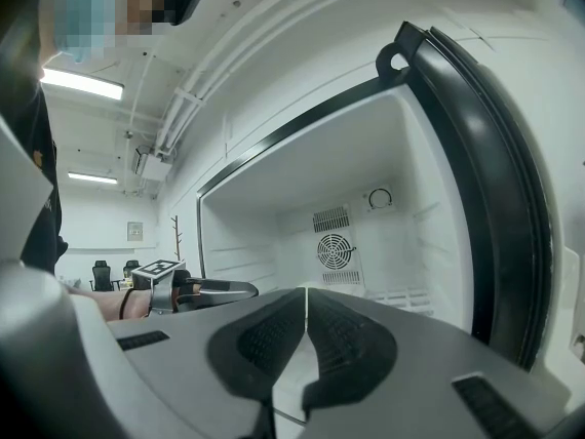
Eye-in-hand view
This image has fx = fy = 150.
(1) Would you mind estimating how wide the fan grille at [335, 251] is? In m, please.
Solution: 0.081 m
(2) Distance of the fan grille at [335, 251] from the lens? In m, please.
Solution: 0.334 m
